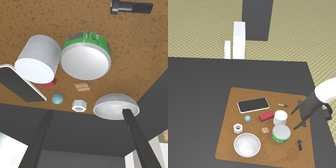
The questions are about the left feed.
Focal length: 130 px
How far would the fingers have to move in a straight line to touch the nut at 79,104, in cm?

24.0cm

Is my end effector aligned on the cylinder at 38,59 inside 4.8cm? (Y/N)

N

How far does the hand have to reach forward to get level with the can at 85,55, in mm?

88mm

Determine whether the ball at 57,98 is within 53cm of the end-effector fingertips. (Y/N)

Y

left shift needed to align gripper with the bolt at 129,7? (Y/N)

N

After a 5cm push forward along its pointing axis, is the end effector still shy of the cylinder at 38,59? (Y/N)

Y

